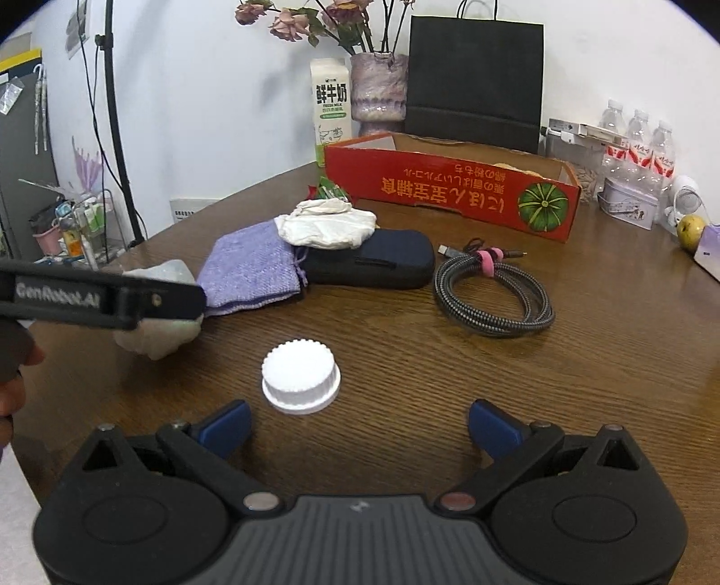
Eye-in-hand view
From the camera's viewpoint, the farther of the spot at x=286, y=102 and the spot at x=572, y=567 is the spot at x=286, y=102.
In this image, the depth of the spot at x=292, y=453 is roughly 14.1 cm.
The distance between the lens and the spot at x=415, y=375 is 17.9 cm.
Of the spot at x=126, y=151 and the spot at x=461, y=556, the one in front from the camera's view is the spot at x=461, y=556.
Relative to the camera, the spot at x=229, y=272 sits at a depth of 24.2 cm.
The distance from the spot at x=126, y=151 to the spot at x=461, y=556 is 166.7 cm.
